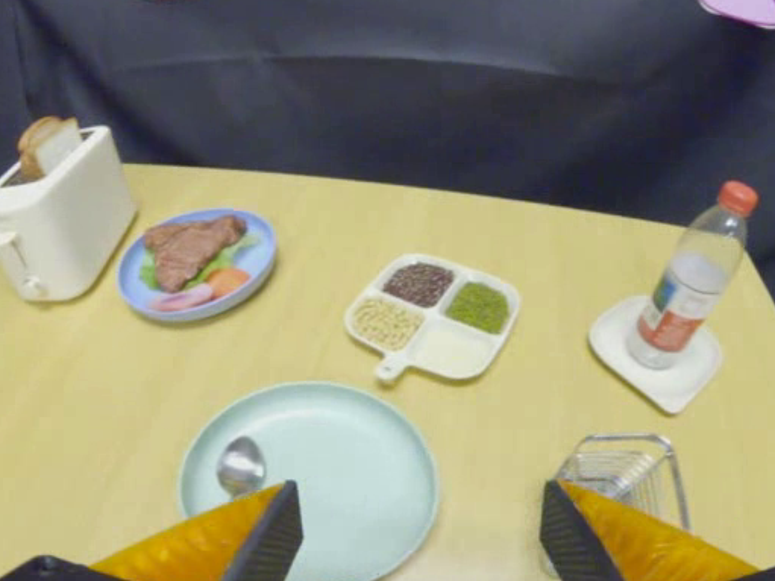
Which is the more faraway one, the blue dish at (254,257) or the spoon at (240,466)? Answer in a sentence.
Between the blue dish at (254,257) and the spoon at (240,466), the greater distance from the camera belongs to the blue dish.
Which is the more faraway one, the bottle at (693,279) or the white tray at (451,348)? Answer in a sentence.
Between the bottle at (693,279) and the white tray at (451,348), the greater distance from the camera belongs to the white tray.
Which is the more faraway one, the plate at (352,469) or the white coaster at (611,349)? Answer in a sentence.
Between the plate at (352,469) and the white coaster at (611,349), the greater distance from the camera belongs to the white coaster.
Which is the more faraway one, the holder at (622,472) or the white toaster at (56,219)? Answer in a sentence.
Between the holder at (622,472) and the white toaster at (56,219), the greater distance from the camera belongs to the white toaster.
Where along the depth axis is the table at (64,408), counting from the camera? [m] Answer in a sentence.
The camera sees the table at (64,408) at a depth of 0.353 metres.
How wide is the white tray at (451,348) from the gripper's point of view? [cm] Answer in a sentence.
The real-world width of the white tray at (451,348) is close to 16.2 centimetres.
